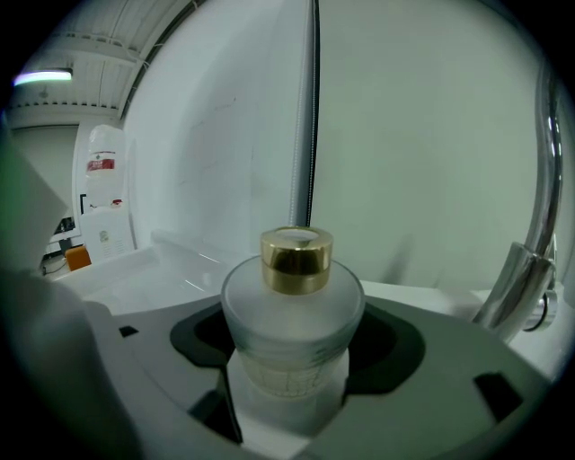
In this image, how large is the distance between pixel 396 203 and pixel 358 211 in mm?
76

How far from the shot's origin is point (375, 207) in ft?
0.741

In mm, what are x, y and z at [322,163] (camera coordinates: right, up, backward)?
(60, 123, -237)

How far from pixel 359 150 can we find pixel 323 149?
66mm

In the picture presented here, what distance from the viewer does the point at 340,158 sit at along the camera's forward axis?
0.737 ft

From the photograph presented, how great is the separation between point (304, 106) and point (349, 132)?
97 mm

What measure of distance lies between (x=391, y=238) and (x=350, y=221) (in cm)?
9.1

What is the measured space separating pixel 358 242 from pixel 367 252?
31 millimetres

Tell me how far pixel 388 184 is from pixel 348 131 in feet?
0.405

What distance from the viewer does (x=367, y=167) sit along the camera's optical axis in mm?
213

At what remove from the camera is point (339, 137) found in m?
0.218

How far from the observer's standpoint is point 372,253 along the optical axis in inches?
9.73

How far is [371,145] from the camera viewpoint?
0.202 metres

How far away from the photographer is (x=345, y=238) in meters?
0.254

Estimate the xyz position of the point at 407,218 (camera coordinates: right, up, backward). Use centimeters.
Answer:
(22.5, 1.9, -21.3)

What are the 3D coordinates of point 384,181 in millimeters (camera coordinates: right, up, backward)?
(172, 86, -209)

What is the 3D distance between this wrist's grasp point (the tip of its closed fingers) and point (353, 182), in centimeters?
21.8

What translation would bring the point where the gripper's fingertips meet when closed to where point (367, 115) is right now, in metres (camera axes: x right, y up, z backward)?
(0.152, 0.266, -0.085)

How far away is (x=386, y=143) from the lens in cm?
19.1

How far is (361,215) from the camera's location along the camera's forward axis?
23.5cm
